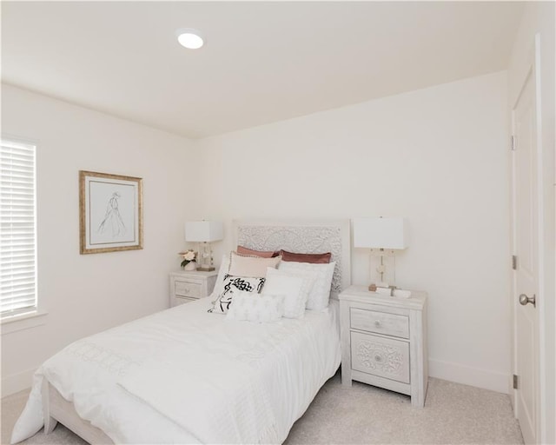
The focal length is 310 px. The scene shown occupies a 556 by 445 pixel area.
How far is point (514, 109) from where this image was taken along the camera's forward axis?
212 cm

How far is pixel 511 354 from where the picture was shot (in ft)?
7.68

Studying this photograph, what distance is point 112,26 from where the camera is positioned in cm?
181

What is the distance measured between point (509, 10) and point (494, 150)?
41.5 inches

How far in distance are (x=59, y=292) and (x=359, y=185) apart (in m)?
3.05

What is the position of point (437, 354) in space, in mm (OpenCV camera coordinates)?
(1405, 1160, 2701)

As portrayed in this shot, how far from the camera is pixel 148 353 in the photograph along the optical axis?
72.2 inches

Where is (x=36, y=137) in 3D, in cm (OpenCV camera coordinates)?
(-216, -76, 273)

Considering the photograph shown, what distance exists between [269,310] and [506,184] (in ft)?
6.91

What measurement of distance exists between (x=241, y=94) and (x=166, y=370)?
228 cm

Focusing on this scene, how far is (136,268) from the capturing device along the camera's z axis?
11.7ft

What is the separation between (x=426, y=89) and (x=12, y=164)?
11.9 ft

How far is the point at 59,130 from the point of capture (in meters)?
2.90

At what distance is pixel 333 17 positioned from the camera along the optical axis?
1.76 meters

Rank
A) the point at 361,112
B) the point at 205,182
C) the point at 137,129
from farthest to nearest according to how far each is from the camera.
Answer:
the point at 205,182 > the point at 137,129 > the point at 361,112

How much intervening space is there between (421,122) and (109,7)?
2.47m

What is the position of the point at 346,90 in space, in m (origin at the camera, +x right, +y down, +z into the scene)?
(0.61, -1.18, 2.75)

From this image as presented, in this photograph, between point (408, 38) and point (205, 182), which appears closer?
point (408, 38)

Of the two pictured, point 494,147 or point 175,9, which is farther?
point 494,147

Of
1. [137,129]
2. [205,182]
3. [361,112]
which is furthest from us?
[205,182]

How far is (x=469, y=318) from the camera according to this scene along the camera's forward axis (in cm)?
256

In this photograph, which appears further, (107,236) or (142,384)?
(107,236)

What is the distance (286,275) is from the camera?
272 centimetres
